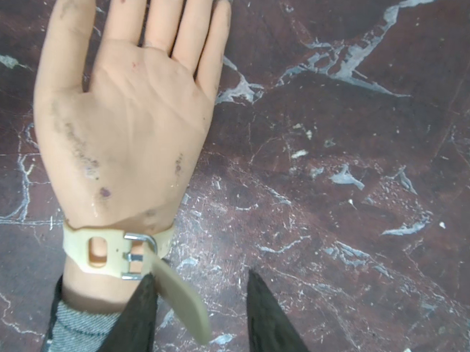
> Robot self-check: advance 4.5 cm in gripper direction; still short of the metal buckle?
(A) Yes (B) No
(B)
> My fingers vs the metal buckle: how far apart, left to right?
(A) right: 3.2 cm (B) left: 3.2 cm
(B)
